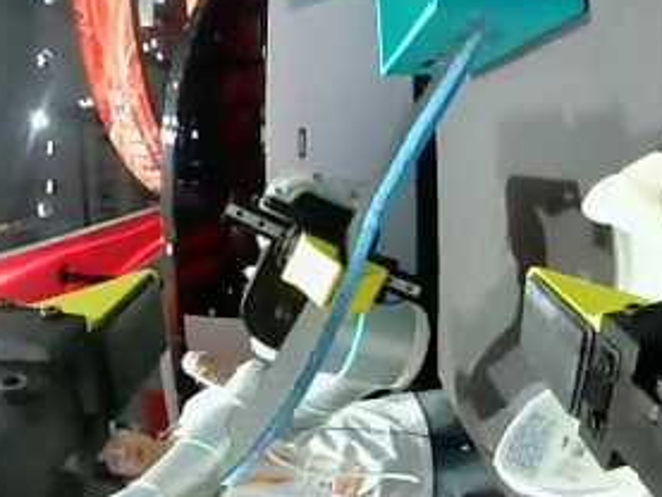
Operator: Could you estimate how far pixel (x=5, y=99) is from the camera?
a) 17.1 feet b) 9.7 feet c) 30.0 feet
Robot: a
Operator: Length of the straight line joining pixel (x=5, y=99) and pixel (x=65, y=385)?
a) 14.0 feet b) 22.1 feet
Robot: b
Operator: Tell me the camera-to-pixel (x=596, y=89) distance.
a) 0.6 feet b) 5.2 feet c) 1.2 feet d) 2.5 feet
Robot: c
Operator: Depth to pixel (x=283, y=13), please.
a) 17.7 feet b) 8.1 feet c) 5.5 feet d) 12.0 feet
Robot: b
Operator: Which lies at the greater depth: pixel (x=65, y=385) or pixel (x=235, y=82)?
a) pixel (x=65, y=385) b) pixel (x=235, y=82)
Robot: b
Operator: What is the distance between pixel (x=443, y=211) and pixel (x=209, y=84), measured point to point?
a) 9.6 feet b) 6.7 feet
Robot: b
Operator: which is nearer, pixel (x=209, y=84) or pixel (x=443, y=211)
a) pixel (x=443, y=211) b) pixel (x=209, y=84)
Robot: a
